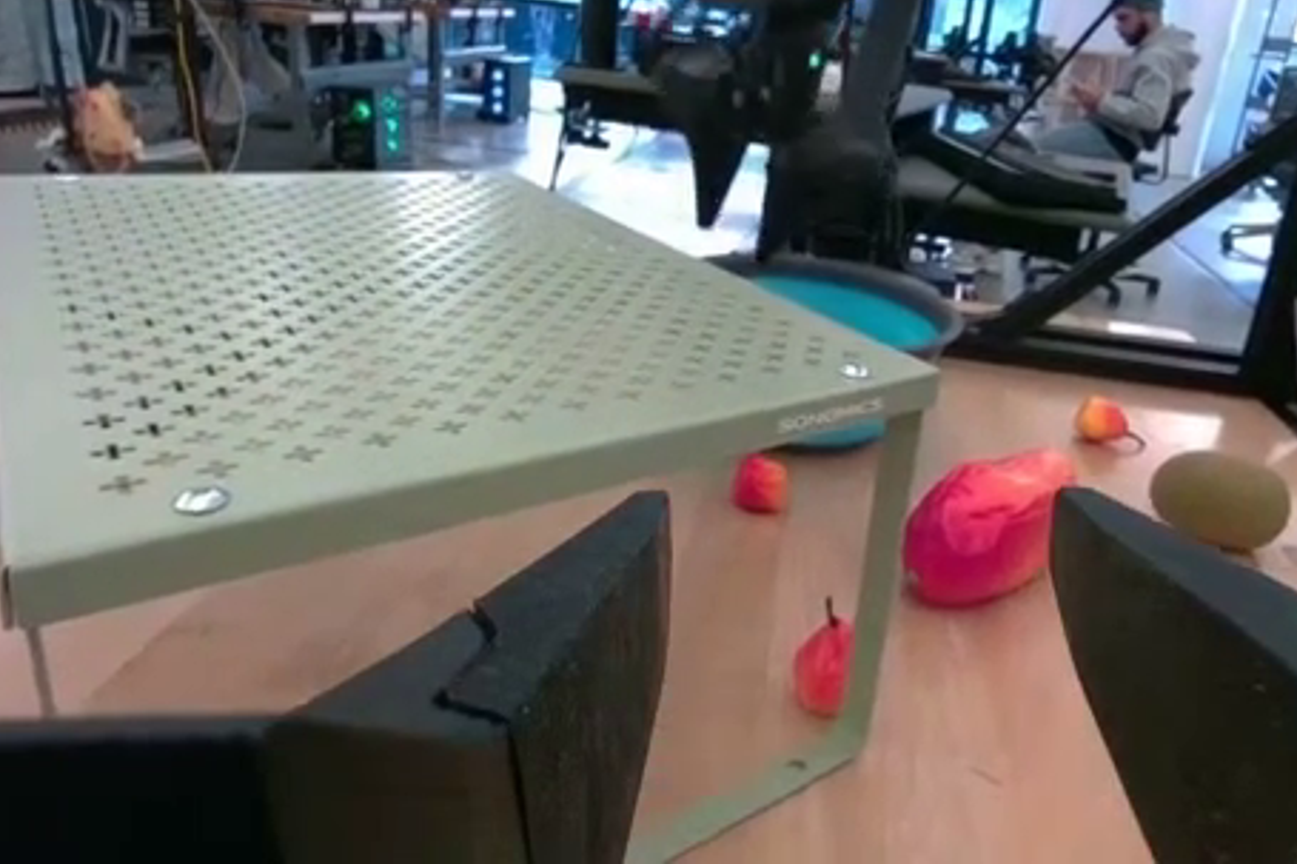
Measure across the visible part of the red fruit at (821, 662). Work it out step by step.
True size ≈ 4.2 cm
Edge pixels: (814, 712), (830, 599)
Apparent size = √((830 - 814)² + (712 - 599)²) = 114 px
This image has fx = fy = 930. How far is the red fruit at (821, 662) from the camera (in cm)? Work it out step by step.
Distance from the camera = focal length · true size / apparent size = 930 · 4.2 / 114 = 34.3 cm
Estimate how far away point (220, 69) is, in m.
4.267
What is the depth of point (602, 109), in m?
1.270
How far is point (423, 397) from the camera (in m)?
0.226
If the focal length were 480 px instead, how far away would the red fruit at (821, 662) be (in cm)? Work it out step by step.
Distance from the camera = focal length · true size / apparent size = 480 · 4.2 / 114 = 17.7 cm
